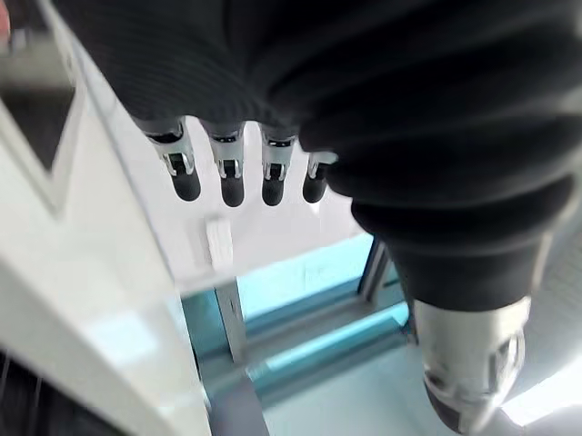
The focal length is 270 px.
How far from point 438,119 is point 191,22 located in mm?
58

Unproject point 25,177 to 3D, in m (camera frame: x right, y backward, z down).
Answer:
(-0.233, -0.233, -0.041)

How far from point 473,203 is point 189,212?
2.603 ft

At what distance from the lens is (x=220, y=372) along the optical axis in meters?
1.230

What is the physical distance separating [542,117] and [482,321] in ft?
0.296

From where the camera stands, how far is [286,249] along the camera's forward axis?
106.9cm

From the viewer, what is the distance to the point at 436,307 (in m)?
0.121

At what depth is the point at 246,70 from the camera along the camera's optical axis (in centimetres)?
6.8

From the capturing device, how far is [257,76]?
6.7cm

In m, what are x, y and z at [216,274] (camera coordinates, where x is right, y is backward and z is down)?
(-0.303, -1.013, 0.180)

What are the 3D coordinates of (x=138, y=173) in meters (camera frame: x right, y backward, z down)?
(-0.380, -0.652, -0.123)

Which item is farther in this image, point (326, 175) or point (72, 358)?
point (72, 358)

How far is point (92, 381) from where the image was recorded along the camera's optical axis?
0.251m

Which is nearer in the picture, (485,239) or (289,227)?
(485,239)

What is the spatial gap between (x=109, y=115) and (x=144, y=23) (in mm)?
623

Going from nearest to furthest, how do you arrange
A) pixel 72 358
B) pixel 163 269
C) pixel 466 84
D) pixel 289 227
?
pixel 466 84, pixel 72 358, pixel 163 269, pixel 289 227

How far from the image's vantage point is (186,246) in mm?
865

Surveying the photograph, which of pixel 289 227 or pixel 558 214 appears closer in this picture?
pixel 558 214

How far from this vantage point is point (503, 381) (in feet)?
0.516

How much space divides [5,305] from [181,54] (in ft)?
0.677

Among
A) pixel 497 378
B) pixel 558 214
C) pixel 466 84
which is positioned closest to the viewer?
pixel 466 84

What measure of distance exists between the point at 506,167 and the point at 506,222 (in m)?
0.019

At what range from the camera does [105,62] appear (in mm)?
74
